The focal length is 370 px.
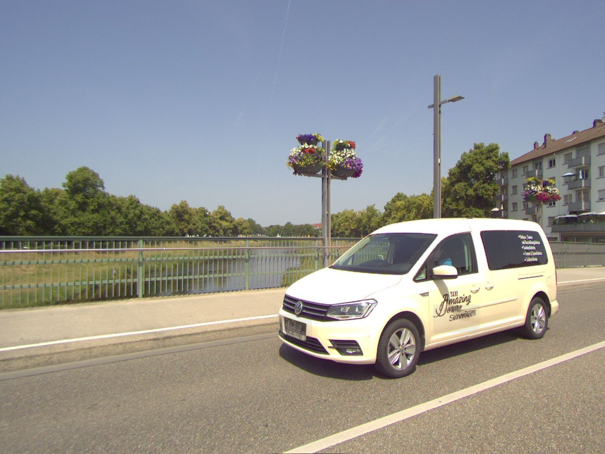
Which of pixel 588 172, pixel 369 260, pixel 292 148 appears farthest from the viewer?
pixel 588 172

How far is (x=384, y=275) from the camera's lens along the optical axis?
4510 millimetres

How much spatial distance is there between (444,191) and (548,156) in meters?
17.7

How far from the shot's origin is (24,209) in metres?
80.2

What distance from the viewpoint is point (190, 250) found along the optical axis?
8.72 m

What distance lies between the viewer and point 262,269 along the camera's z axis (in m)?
9.69

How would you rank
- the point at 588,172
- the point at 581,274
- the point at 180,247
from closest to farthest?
the point at 180,247 → the point at 581,274 → the point at 588,172

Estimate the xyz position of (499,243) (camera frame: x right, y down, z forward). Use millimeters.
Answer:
(2840, 230, 5294)

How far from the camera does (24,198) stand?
7887 centimetres

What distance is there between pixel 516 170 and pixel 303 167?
215 ft

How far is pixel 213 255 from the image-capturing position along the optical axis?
29.5 feet

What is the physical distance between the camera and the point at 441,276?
4513 millimetres

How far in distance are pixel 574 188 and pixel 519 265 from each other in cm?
5621

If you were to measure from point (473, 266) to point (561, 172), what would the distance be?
5840cm

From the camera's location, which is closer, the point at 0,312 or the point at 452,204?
the point at 0,312

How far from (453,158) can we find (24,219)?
8612cm

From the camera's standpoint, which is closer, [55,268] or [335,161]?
[55,268]

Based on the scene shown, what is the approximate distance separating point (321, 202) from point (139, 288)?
519 centimetres

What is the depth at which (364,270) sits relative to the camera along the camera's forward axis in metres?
4.93

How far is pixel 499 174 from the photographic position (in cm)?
6942

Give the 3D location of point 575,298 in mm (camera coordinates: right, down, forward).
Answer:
(6838, 1718, 9147)

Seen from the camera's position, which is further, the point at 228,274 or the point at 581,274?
the point at 581,274

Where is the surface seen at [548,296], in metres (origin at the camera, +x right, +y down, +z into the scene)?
(3.94, 1.06, 5.88)
